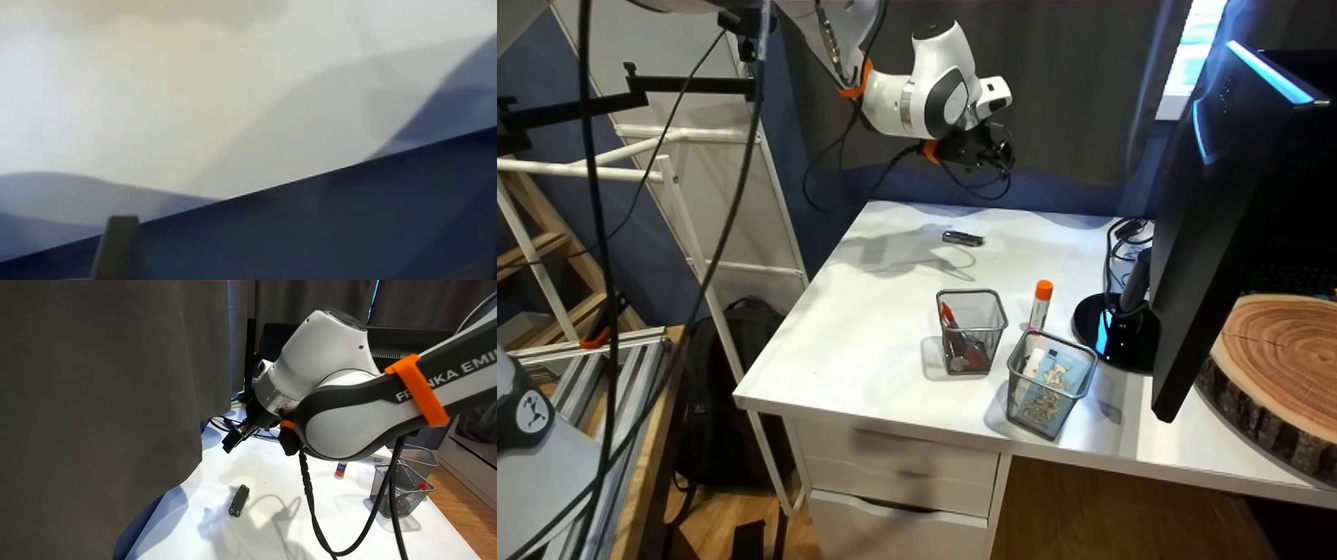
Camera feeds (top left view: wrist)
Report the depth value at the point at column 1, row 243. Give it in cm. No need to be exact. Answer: Roughly 49cm.
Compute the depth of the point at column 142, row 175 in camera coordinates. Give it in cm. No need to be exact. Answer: Roughly 42cm.
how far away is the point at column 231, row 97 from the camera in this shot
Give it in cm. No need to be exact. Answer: Roughly 36cm.
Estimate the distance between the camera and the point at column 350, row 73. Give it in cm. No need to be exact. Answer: Roughly 35cm.
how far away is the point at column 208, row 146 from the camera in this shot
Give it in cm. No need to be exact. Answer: Roughly 40cm.
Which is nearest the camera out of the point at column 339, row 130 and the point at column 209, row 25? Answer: The point at column 209, row 25.
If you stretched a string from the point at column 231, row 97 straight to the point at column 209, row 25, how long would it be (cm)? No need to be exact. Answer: Roughly 5cm.
